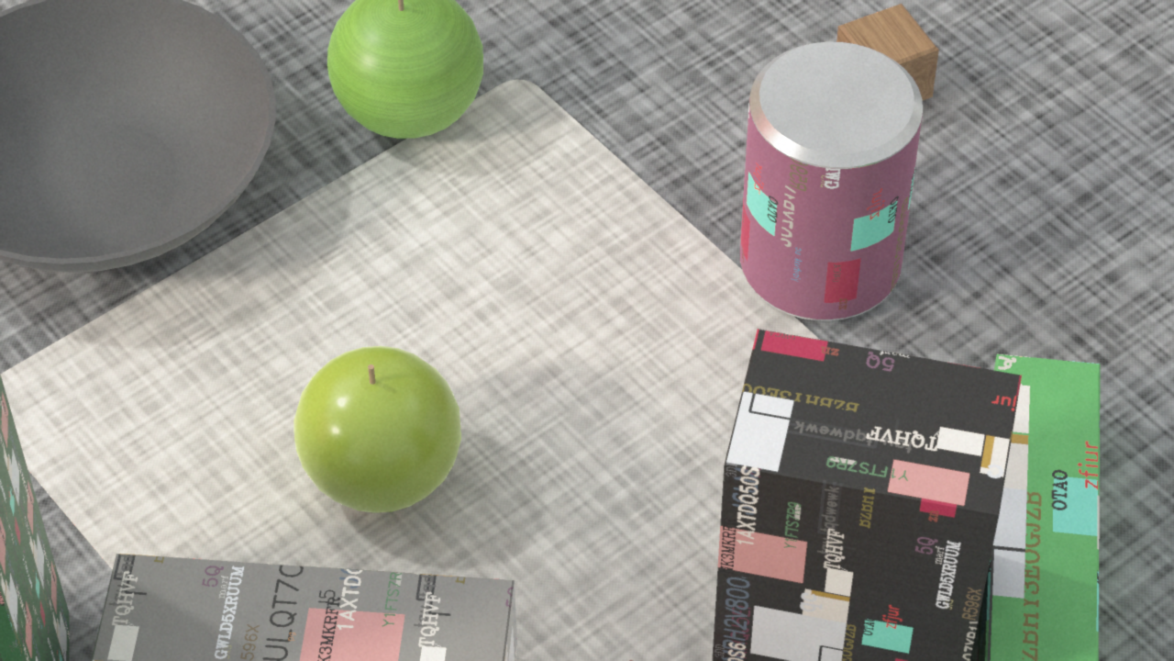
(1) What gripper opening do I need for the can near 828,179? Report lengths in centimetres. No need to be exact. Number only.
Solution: 7
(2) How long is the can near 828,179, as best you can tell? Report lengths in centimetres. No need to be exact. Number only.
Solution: 13
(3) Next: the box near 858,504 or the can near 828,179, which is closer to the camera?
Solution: box
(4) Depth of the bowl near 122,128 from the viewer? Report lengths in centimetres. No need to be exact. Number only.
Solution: 126
